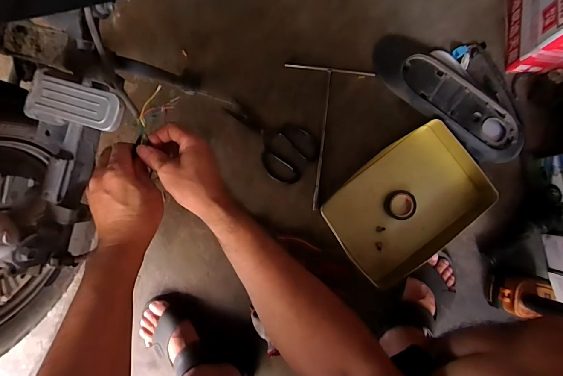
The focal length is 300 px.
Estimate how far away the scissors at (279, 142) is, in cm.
63.6
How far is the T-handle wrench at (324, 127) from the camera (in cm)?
64.1
